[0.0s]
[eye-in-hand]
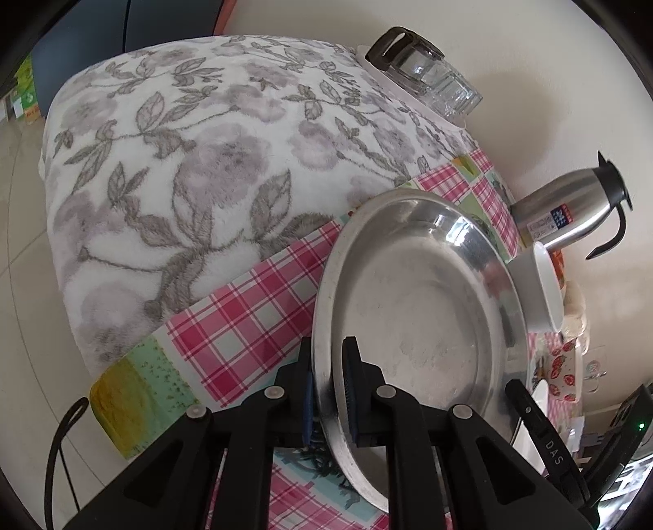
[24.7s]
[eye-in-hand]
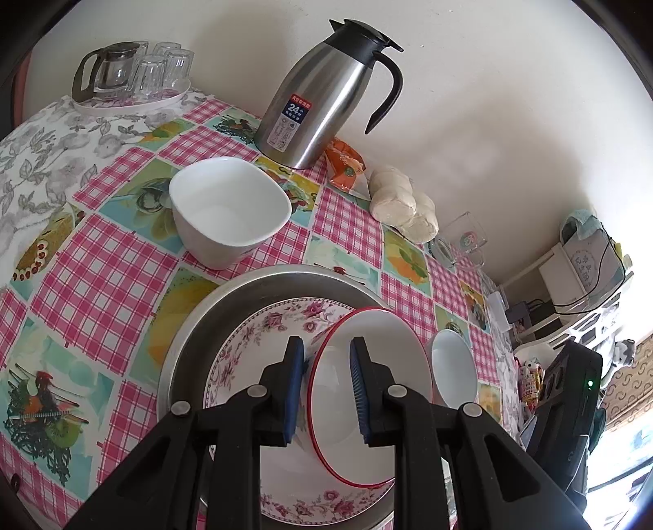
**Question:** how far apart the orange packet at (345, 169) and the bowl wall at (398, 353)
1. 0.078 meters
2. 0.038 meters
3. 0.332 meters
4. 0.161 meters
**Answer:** 3. 0.332 meters

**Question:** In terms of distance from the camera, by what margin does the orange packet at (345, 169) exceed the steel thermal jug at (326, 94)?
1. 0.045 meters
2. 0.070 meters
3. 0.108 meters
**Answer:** 3. 0.108 meters

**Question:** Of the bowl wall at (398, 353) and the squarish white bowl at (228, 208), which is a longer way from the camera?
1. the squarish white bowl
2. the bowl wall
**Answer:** 1. the squarish white bowl

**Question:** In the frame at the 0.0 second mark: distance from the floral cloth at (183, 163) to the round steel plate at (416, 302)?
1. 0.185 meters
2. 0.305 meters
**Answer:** 1. 0.185 meters

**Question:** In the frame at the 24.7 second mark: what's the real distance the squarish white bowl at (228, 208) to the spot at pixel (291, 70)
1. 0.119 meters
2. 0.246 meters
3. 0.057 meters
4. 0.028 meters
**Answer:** 2. 0.246 meters

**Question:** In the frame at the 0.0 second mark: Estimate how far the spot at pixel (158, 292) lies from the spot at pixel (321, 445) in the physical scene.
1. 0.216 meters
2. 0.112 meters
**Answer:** 2. 0.112 meters

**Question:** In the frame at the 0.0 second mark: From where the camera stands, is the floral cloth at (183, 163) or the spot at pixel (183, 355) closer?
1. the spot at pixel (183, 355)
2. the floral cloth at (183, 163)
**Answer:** 1. the spot at pixel (183, 355)

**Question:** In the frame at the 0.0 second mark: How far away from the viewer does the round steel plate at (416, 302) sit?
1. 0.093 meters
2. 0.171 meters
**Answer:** 2. 0.171 meters

